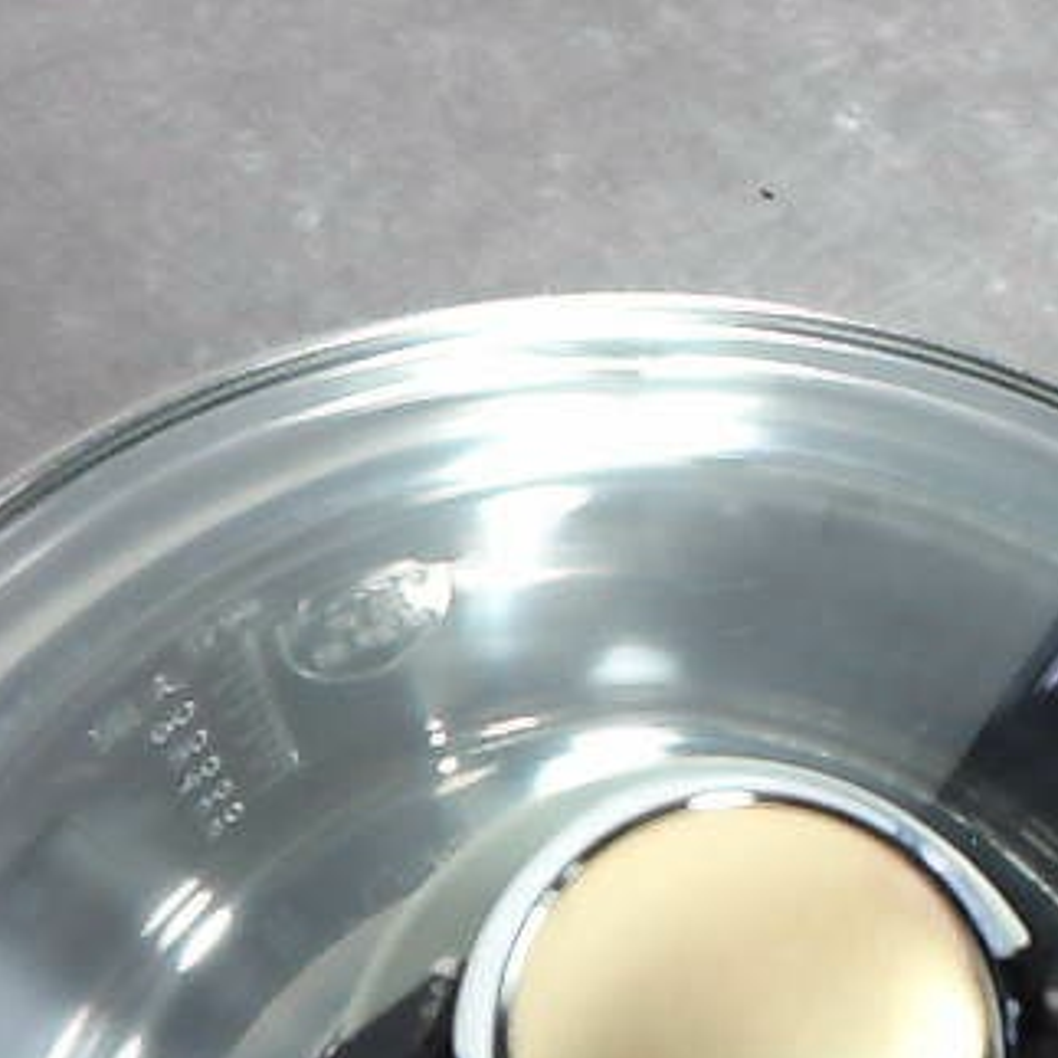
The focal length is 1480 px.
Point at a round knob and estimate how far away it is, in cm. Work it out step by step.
Pixel: (751, 1013)
Endpoints: (506, 1053), (997, 1053)
Size in the image = 997 - 506 = 491 px
Real size: about 3.6 cm
Distance from the camera = focal length * real size / size in the image = 1480 * 3.6 / 491 = 10.9 cm
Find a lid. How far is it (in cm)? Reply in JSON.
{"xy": [198, 751], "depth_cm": 21.0}
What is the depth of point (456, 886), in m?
0.143
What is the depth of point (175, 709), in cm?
20.5
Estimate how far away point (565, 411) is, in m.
0.213
